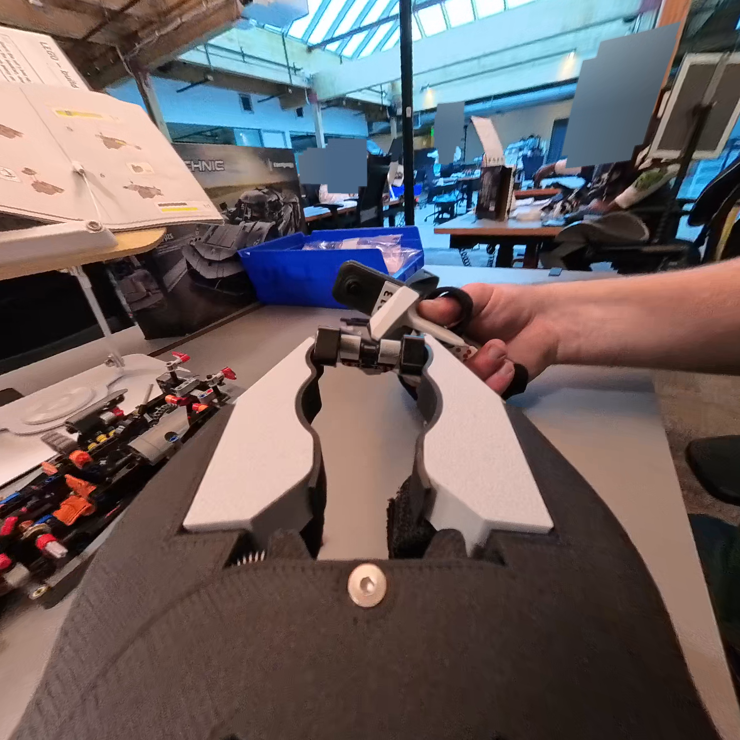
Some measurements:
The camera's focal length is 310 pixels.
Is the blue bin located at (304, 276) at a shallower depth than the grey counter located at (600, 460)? no
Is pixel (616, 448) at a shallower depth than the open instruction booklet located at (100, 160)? yes
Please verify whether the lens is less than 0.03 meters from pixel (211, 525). no
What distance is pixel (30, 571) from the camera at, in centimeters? 17.5 centimeters
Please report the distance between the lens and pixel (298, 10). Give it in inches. 136.8 inches
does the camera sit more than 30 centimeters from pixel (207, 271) yes
